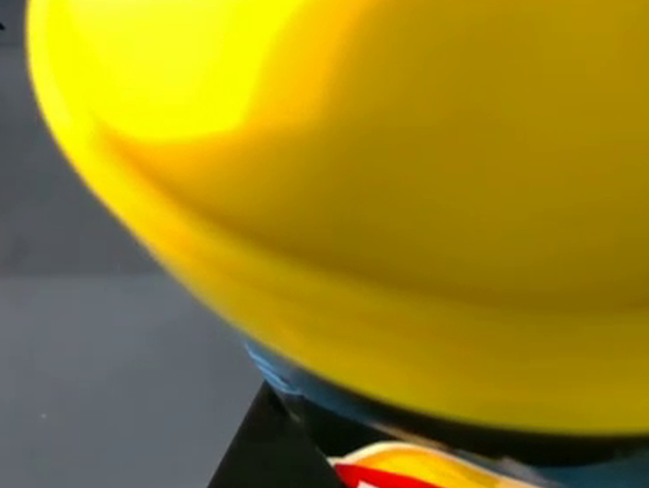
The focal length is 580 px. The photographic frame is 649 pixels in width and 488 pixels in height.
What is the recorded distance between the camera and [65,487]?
9.11 inches

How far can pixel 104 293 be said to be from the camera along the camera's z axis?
276mm

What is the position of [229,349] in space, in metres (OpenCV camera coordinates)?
(-0.039, 0.045, 0.255)

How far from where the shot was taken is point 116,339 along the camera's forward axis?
0.263 meters

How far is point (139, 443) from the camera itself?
0.777ft

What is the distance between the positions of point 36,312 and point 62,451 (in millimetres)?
66

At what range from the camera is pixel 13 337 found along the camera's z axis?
0.269 metres

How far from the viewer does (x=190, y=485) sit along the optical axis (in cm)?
22.6

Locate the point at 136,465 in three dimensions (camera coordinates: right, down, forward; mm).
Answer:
(-70, 85, 232)

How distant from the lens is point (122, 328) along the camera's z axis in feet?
0.872

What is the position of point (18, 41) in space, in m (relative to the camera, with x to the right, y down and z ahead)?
(-0.174, -0.117, 0.373)

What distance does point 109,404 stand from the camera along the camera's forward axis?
0.811 ft

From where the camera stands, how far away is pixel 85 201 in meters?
0.306
